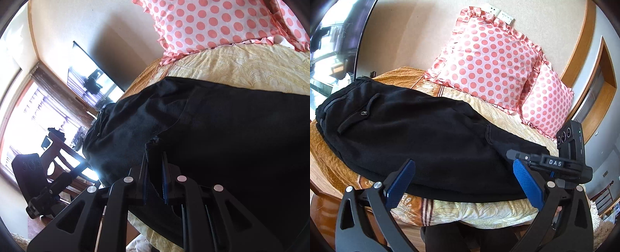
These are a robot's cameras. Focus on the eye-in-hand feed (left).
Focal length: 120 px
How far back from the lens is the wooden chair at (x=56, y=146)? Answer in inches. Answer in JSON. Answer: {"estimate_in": 20.5}
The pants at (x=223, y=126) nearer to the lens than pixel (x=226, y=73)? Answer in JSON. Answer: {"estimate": true}
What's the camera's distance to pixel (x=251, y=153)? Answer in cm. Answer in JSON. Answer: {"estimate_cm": 9.0}
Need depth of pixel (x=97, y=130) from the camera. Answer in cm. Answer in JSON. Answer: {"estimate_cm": 35.8}
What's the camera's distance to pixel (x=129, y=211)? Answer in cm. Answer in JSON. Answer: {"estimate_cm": 14.8}
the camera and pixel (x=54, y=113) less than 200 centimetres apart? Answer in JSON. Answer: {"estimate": false}
